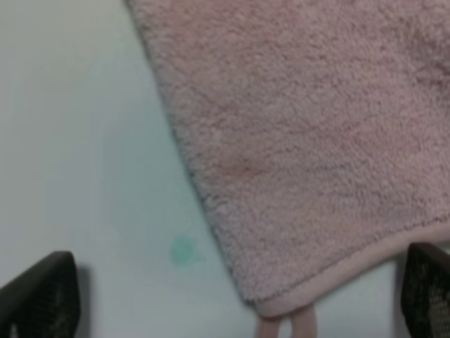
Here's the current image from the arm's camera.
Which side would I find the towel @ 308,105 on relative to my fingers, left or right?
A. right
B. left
A
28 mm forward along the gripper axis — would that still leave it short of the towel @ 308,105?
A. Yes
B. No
B
